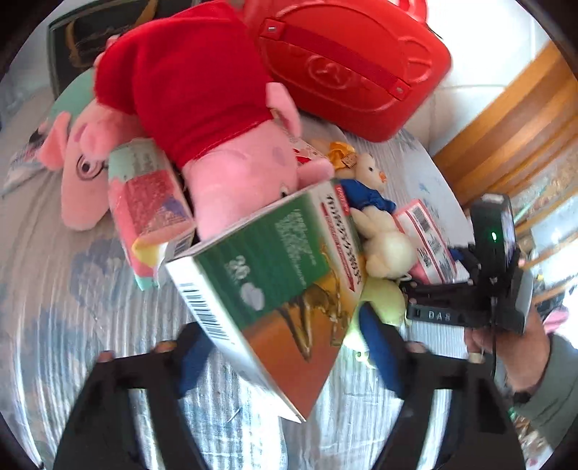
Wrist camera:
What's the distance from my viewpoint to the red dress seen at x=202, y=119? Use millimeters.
100
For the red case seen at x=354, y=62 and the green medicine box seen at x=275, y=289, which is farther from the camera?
red case
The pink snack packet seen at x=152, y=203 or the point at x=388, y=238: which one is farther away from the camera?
point at x=388, y=238
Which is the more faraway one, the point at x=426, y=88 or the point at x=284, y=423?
point at x=426, y=88
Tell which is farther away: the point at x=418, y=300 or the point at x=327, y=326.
point at x=418, y=300
